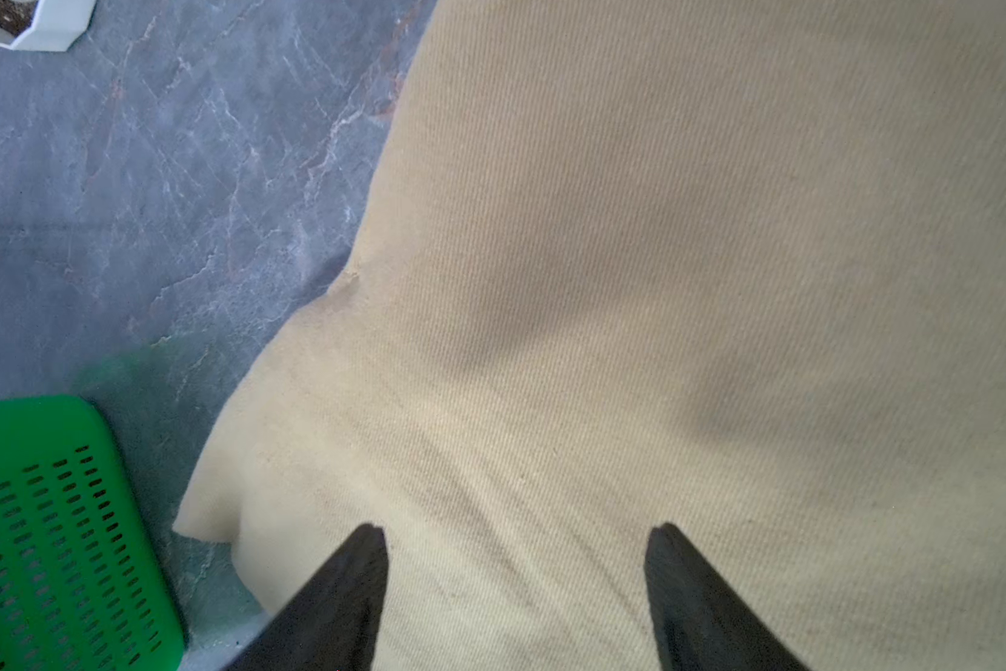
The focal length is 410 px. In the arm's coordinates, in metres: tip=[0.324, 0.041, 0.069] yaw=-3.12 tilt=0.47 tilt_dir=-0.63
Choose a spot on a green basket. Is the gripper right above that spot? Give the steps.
Green basket: pixel (50, 597)
Spot straight below the gripper: (568, 447)
Gap right in the picture ≈ -0.281 m
Gap up in the picture ≈ -0.115 m
Picture right, in the arm's axes = (cos(yaw), sin(yaw)) = (cos(-3.12), sin(-3.12)) = (-1.000, -0.022)
Picture up, in the arm's axes = (-sin(yaw), cos(yaw)) = (0.022, -1.000)
Move = gap right * picture right + gap up * picture up = -0.281 * (-1.000, -0.022) + (-0.115) * (0.022, -1.000) = (0.278, 0.121) m
Target = tip + move = (0.324, 0.041) + (0.278, 0.121) = (0.602, 0.162) m
Length of the move = sqrt(0.278^2 + 0.121^2) = 0.303 m
Lined up (within 0.02 m)? 0.303 >= 0.02, so no
